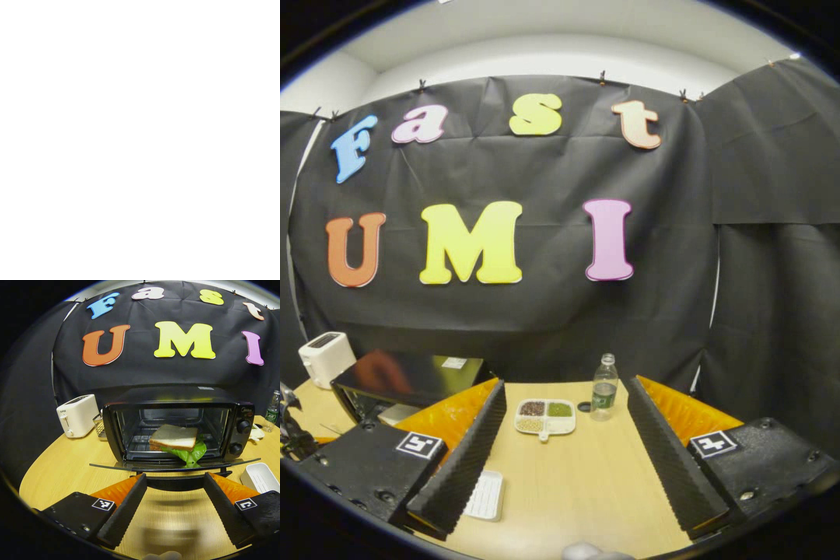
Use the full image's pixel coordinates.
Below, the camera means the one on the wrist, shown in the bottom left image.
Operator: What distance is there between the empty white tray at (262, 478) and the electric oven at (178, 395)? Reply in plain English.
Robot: Around 31.4 cm, point to point.
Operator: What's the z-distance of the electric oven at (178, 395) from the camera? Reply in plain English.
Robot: About 26.0 cm from the camera.
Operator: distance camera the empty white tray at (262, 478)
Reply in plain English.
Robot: Maybe 15.0 cm.
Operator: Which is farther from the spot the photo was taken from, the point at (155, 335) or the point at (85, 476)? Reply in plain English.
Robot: The point at (155, 335) is the more distant one.
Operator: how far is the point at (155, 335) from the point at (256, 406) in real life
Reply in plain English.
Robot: Approximately 76.7 cm.
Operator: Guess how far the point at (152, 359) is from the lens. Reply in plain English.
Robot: I'd say 53.6 cm.
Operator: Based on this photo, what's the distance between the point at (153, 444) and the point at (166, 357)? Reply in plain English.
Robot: About 47.8 cm apart.
